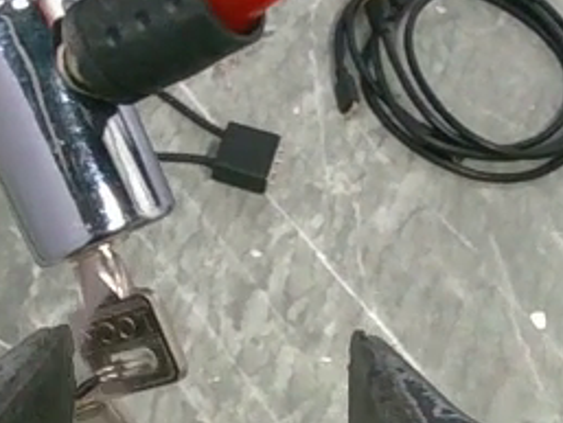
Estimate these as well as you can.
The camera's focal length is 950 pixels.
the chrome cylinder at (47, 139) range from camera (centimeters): 14
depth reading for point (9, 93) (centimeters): 14
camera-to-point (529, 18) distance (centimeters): 63
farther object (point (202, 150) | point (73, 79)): point (202, 150)
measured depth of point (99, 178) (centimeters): 14
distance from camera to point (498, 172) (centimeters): 57
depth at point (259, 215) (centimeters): 52
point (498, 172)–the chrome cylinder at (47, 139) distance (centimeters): 46
